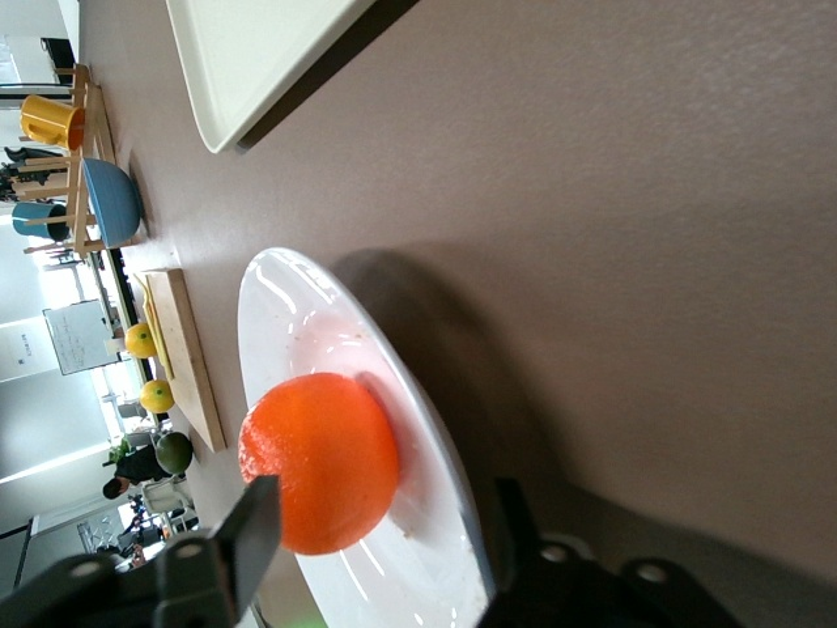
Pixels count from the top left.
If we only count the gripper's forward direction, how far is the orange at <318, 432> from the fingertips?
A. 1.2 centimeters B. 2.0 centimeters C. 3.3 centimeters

C.

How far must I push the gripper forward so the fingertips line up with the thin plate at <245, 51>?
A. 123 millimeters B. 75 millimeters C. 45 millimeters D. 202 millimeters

A.

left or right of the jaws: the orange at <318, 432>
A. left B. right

A.

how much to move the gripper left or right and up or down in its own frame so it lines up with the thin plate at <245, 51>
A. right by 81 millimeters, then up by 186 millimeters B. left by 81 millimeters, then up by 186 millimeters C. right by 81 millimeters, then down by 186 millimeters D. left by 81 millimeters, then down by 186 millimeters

B.

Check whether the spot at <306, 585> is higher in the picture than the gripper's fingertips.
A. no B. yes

A.

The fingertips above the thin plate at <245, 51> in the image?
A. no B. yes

A.

